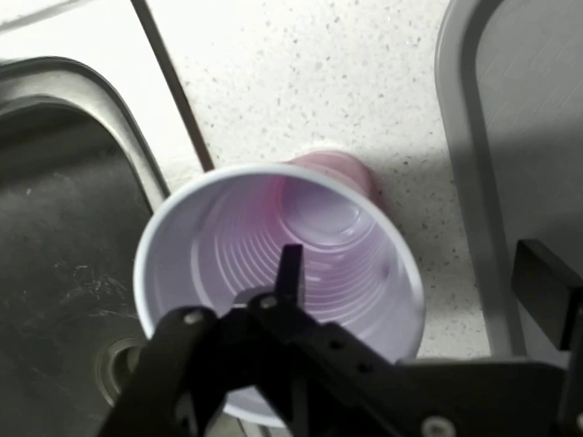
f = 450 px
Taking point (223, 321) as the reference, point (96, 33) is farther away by 13 centimetres.
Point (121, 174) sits 29 centimetres from the camera.
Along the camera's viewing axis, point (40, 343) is 43 centimetres out.
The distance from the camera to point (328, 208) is 25 centimetres.
